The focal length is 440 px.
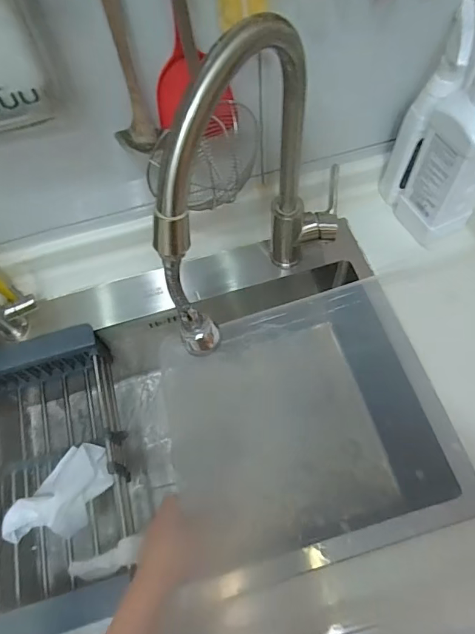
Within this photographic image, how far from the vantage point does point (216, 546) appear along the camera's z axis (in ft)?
2.264

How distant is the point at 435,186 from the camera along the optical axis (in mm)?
587

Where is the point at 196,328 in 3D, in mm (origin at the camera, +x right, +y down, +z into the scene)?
(-41, 12, 443)

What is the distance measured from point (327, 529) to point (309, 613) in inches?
3.43

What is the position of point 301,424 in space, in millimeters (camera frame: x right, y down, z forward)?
(108, 182, 752)

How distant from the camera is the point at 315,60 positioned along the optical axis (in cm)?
52.8

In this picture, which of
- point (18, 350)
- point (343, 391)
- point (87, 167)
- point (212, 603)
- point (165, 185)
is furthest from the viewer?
point (343, 391)

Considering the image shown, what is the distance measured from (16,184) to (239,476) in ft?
1.795

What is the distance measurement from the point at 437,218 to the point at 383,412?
299mm

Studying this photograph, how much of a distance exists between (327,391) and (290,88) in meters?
0.492

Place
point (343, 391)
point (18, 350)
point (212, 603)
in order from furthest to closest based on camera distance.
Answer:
point (343, 391)
point (18, 350)
point (212, 603)

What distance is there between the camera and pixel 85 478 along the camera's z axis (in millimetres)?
606

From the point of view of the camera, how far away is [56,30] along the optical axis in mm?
416

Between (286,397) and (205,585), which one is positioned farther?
(286,397)

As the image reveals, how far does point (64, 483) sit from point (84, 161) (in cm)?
42.5

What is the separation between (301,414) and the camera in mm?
757

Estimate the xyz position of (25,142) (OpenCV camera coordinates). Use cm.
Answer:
(-25.1, -20.6, 52.3)

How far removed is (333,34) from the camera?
1.661 ft

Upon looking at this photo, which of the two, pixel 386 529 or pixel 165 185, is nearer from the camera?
pixel 165 185

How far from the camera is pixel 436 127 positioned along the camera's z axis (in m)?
0.538

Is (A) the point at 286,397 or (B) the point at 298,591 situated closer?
(B) the point at 298,591

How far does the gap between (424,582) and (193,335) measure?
1.234 ft

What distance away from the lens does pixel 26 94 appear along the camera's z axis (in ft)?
1.254
